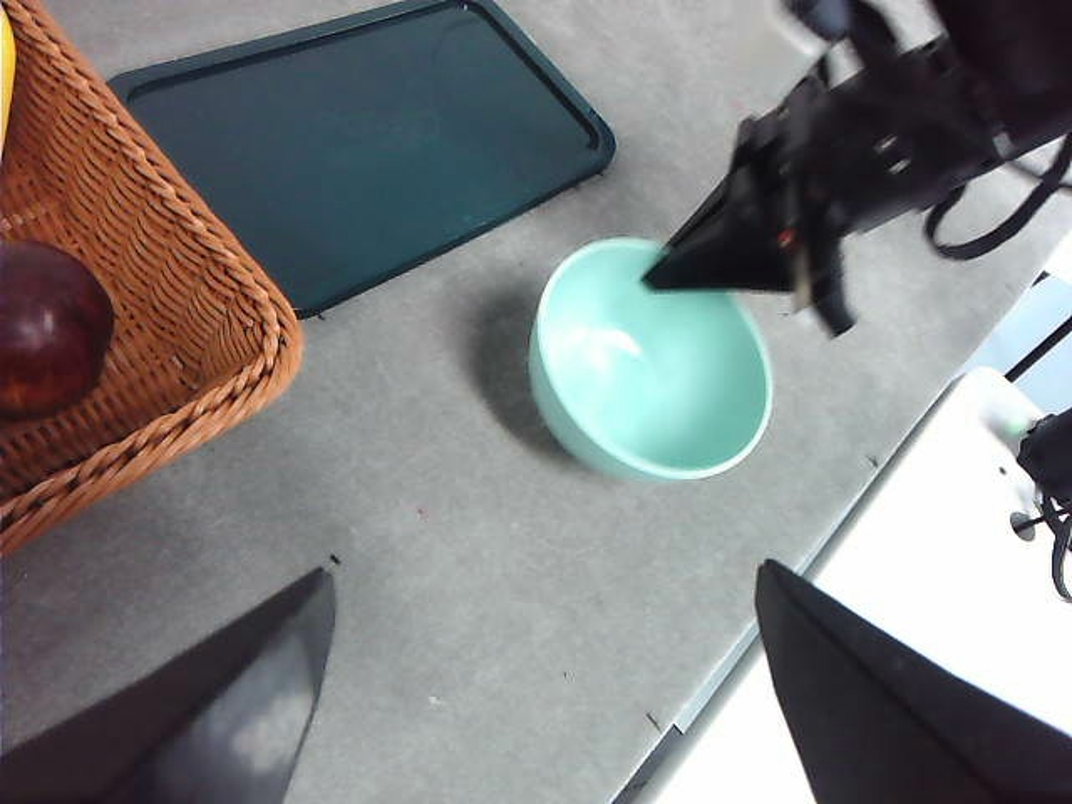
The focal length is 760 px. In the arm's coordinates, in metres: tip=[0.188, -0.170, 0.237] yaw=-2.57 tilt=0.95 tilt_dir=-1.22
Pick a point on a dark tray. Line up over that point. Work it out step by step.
Dark tray: pixel (359, 143)
Where the gripper would land: (390, 764)
Offset right in the picture ≈ -0.055 m
Offset up in the picture ≈ 0.315 m
Picture right, in the arm's axes = (cos(yaw), sin(yaw)) = (cos(-2.57), sin(-2.57)) = (-0.841, -0.541)
Picture up, in the arm's axes = (-sin(yaw), cos(yaw)) = (0.541, -0.841)
Move = offset right × picture right + offset up × picture up = -0.055 × (-0.841, -0.541) + 0.315 × (0.541, -0.841) = (0.217, -0.235) m
Goal = tip + move = (0.188, -0.170) + (0.217, -0.235) = (0.405, -0.405) m
Length of the move = √(0.217² + (-0.235)²) = 0.320 m
Lined up before the move (within 0.02 m)? 0.320 ≥ 0.02, so no
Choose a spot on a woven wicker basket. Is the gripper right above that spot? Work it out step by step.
Woven wicker basket: pixel (206, 347)
Where the gripper would land: (390, 764)
Offset right in the picture ≈ -0.099 m
Offset up in the picture ≈ 0.151 m
Picture right, in the arm's axes = (cos(yaw), sin(yaw)) = (cos(-2.57), sin(-2.57)) = (-0.841, -0.541)
Picture up, in the arm's axes = (-sin(yaw), cos(yaw)) = (0.541, -0.841)
Move = offset right × picture right + offset up × picture up = -0.099 × (-0.841, -0.541) + 0.151 × (0.541, -0.841) = (0.165, -0.073) m
Goal = tip + move = (0.188, -0.170) + (0.165, -0.073) = (0.353, -0.243) m
Length of the move = √(0.165² + (-0.073)²) = 0.180 m
Lined up (within 0.02 m)? 0.180 ≥ 0.02, so no
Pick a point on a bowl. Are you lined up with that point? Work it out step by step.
Bowl: pixel (649, 377)
Where the gripper would land: (390, 764)
Offset right in the picture ≈ 0.117 m
Offset up in the picture ≈ 0.193 m
Picture right, in the arm's axes = (cos(yaw), sin(yaw)) = (cos(-2.57), sin(-2.57)) = (-0.841, -0.541)
Picture up, in the arm's axes = (-sin(yaw), cos(yaw)) = (0.541, -0.841)
Move = offset right × picture right + offset up × picture up = 0.117 × (-0.841, -0.541) + 0.193 × (0.541, -0.841) = (0.006, -0.226) m
Goal = tip + move = (0.188, -0.170) + (0.006, -0.226) = (0.194, -0.396) m
Length of the move = √(0.006² + (-0.226)²) = 0.226 m
Lined up (within 0.02 m)? 0.226 ≥ 0.02, so no
